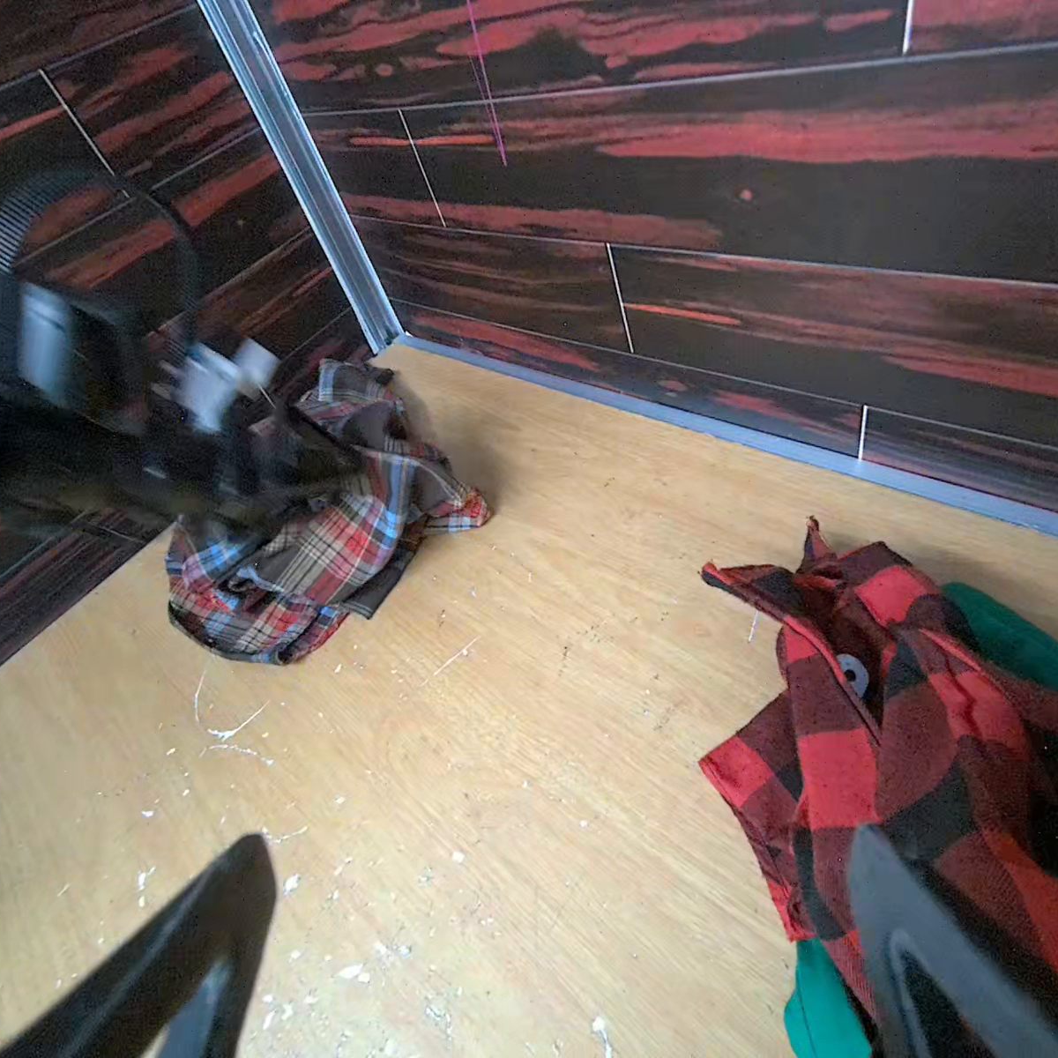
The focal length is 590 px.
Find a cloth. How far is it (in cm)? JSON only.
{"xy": [264, 592], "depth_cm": 51.0}
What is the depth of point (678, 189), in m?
0.443
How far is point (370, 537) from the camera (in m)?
0.493
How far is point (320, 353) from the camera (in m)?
0.851
